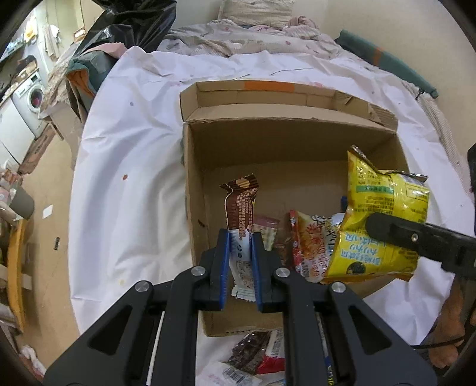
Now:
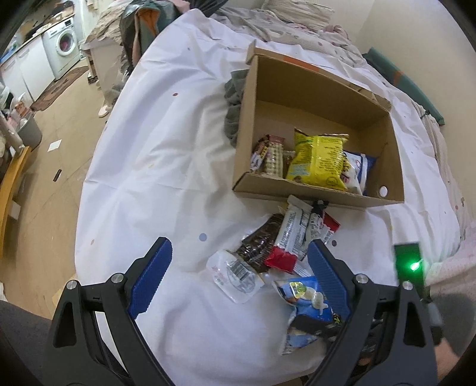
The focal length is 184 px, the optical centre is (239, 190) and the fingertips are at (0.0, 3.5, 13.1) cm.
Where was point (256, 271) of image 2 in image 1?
[251, 374]
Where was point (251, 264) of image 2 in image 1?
[245, 370]
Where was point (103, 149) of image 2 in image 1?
[75, 265]
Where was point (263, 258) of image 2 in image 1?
[256, 364]
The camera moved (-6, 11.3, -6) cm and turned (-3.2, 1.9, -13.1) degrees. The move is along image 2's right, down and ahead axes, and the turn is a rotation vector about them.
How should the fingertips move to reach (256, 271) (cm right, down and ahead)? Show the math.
Match in image 1: (251, 374)
Lens distortion: too large to triangulate
Depth ≈ 20.6 cm
Right of the camera ≈ 2.1 cm
Down from the camera ≈ 9.8 cm
From the fingertips = (right, down, depth) − fingertips = (2.1, 9.8, 20.6) − (0.0, 3.5, 13.1) = (2.1, 6.3, 7.5) cm
Is that point where the fingertips would close? no
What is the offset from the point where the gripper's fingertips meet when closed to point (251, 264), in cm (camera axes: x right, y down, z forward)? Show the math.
Match in image 1: (245, 370)
Lens distortion: too large to triangulate
Depth ≈ 20.8 cm
Right of the camera ≈ 1.5 cm
Down from the camera ≈ 8.9 cm
From the fingertips = (right, down, depth) − fingertips = (1.5, 8.9, 20.8) − (0.0, 3.5, 13.1) = (1.5, 5.4, 7.7) cm
Is that point where the fingertips would close? no
